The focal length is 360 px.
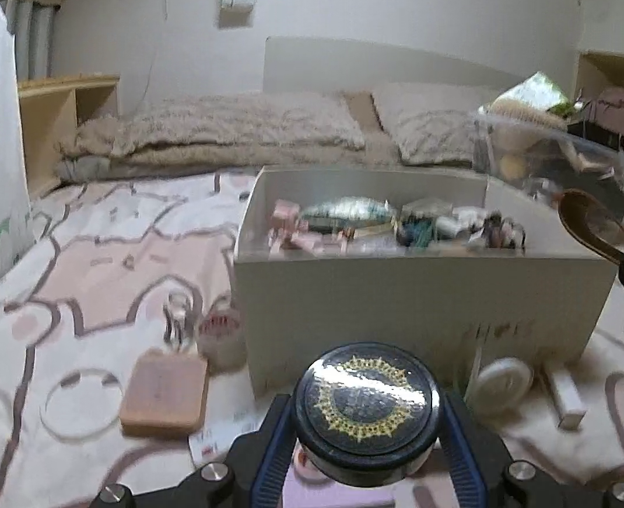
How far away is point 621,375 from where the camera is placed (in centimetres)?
23.7

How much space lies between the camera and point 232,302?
370 millimetres

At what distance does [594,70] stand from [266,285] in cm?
195.2

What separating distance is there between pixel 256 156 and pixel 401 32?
2.664 feet

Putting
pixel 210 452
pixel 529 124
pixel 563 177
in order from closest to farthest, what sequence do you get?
pixel 210 452 < pixel 529 124 < pixel 563 177

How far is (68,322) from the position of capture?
32.0 cm

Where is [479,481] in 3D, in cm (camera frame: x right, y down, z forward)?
(3.7, 5.1, 6.2)

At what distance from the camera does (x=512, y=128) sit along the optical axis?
20.92 inches

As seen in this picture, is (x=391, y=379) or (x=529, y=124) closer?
(x=391, y=379)

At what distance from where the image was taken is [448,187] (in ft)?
1.496

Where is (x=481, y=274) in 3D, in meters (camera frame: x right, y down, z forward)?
(0.109, 0.011, 0.213)

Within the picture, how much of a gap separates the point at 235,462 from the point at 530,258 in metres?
0.220

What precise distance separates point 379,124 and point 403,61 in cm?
36.4

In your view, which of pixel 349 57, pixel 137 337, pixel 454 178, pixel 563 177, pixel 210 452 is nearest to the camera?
pixel 210 452

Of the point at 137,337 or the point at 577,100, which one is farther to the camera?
the point at 577,100

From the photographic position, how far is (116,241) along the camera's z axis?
19.69 inches

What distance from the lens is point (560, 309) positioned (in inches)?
9.14

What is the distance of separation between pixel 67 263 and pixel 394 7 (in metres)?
1.328

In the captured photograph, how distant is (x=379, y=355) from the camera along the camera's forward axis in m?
0.116

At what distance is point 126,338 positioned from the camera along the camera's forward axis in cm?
30.8

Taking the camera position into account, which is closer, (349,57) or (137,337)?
(137,337)

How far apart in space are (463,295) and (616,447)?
0.180 m

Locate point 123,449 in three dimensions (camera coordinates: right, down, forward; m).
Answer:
(-0.135, 0.124, 0.194)
